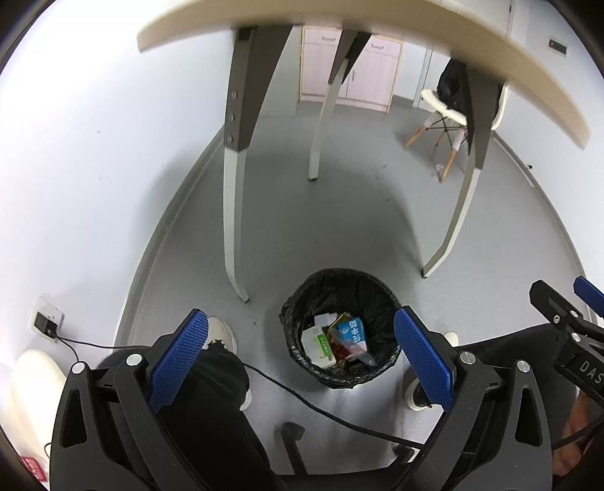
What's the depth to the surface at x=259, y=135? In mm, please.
1349mm

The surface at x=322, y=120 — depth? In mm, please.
789mm

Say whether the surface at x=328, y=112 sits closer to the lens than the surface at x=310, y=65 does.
yes

